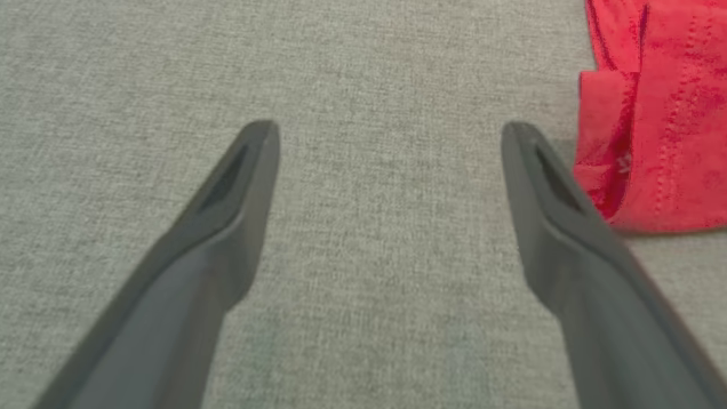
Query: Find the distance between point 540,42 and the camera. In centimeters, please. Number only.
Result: 20.5
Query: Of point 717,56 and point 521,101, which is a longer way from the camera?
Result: point 521,101
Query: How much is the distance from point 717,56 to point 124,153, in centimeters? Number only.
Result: 17.3
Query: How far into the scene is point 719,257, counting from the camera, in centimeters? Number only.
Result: 15.7
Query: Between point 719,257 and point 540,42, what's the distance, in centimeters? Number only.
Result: 9.5
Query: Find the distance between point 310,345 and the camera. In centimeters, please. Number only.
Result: 14.3
